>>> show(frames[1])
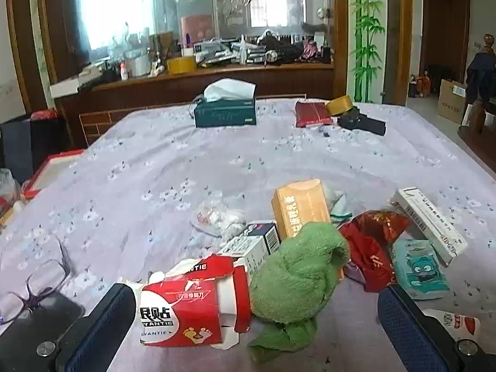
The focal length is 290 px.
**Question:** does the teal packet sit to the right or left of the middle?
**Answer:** Right.

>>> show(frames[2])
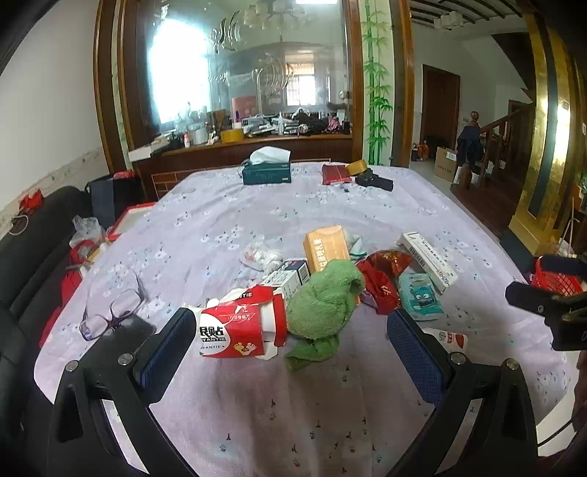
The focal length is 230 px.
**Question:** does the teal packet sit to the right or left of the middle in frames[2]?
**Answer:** Right.

